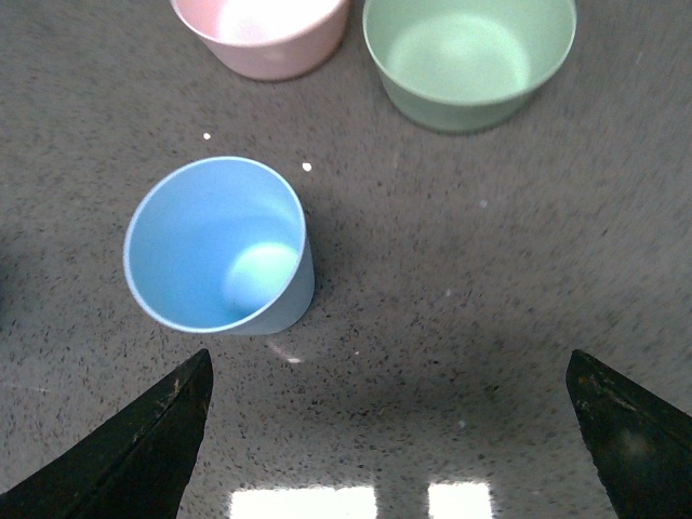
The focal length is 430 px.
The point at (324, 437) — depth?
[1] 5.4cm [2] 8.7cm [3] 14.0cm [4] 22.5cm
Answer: [4] 22.5cm
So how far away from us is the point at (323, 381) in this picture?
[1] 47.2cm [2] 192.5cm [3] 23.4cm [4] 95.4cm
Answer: [3] 23.4cm
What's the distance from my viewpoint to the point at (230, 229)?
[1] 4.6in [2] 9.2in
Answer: [2] 9.2in
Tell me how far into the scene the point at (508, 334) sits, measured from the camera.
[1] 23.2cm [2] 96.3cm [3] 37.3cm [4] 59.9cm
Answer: [1] 23.2cm
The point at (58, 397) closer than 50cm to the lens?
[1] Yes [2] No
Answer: [1] Yes
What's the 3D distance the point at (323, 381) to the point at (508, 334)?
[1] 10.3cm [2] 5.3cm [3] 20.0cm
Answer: [1] 10.3cm
